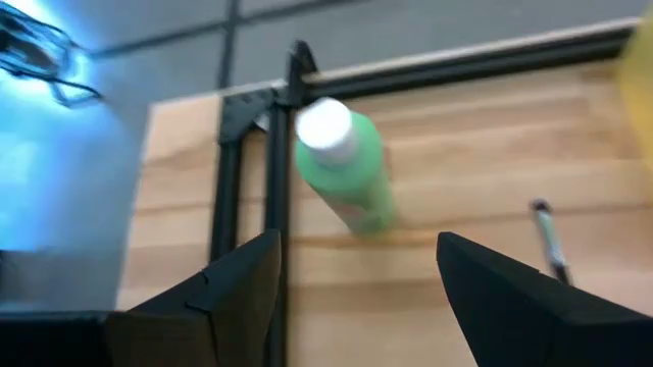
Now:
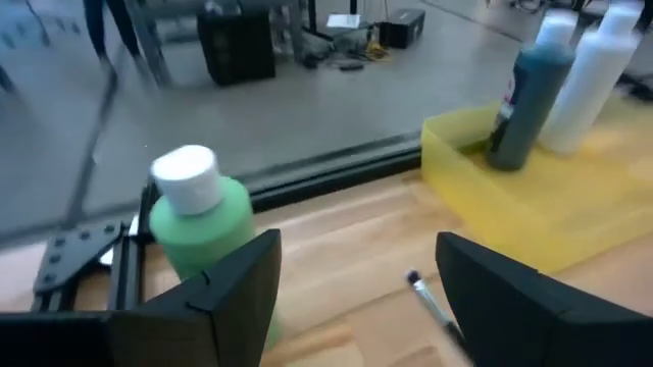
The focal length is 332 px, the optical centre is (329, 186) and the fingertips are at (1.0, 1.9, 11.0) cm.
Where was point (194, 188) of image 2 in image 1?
[332, 153]
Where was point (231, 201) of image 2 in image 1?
[365, 154]
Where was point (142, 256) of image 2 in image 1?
[288, 123]
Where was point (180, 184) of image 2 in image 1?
[319, 149]
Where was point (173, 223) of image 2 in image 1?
[314, 166]
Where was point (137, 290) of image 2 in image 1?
[285, 154]
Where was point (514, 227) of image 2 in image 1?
out of view
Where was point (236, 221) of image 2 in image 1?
[366, 174]
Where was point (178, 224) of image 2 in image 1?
[317, 169]
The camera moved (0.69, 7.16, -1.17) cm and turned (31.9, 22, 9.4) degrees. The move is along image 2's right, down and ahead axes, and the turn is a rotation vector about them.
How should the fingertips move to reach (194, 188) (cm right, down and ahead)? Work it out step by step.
In image 1: (332, 153)
Lens distortion: small
Without the rotation = (332, 153) rotated by (-31.9, -22, -9.4) degrees = (199, 369)
Disparity in y = 369 - 188 = 181 px
Pixels from centre = 369 - 186 = 183 px
Depth = (focal length * move down - pixels from centre * move ahead) / disparity = (332 * 7.16 - 183 * (-1.17)) / 181 = (2377.12 - (-214.11)) / 181 = 2591.23 / 181 = 14.3 cm
Right of the camera = (x - centre x) * depth / focal length = (194 - 329) * 14.3 / 332 = -5.8 cm
Down from the camera = (y - centre y) * depth / focal length = (188 - 186) * 14.3 / 332 = 0.1 cm
From the fingertips = (right, down, depth) - fingertips = (-5.8, 0.1, 14.3) - (1.0, 1.9, 11.0) = (-6.8, -1.8, 3.3) cm
Between the fingers? no
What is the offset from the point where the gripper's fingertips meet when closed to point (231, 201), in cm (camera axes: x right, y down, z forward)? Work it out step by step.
In image 1: (365, 154)
Lens distortion: small
Without the rotation = (365, 154) rotated by (-31.9, -22, -9.4) degrees = (239, 360)
Disparity in y = 360 - 201 = 159 px
Pixels from centre = 360 - 186 = 174 px
Depth = (focal length * move down - pixels from centre * move ahead) / disparity = (332 * 7.16 - 174 * (-1.17)) / 159 = (2377.12 - (-203.58)) / 159 = 2580.7 / 159 = 16.2 cm
Right of the camera = (x - centre x) * depth / focal length = (231 - 329) * 16.2 / 332 = -4.8 cm
Down from the camera = (y - centre y) * depth / focal length = (201 - 186) * 16.2 / 332 = 0.7 cm
From the fingertips = (right, down, depth) - fingertips = (-4.8, 0.7, 16.2) - (1.0, 1.9, 11.0) = (-5.8, -1.2, 5.2) cm
Between the fingers? no
